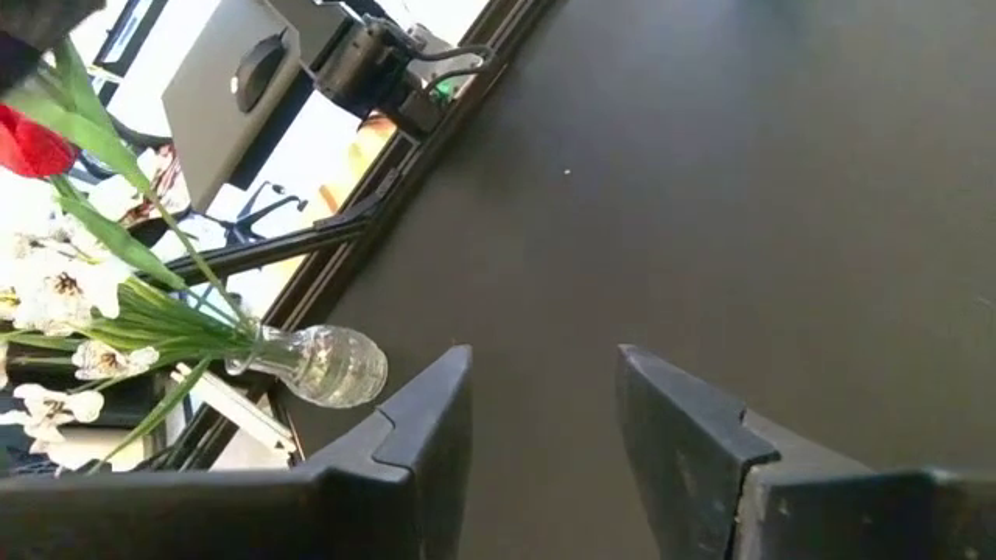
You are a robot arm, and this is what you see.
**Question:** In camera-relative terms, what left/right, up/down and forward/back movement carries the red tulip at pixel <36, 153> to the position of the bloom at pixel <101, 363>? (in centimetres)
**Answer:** 6.0 right, 12.0 down and 2.6 back

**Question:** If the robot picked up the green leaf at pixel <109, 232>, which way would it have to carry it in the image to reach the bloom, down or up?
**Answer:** down

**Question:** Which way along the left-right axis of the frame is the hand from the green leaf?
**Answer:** right

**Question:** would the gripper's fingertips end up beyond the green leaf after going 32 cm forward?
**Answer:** Yep

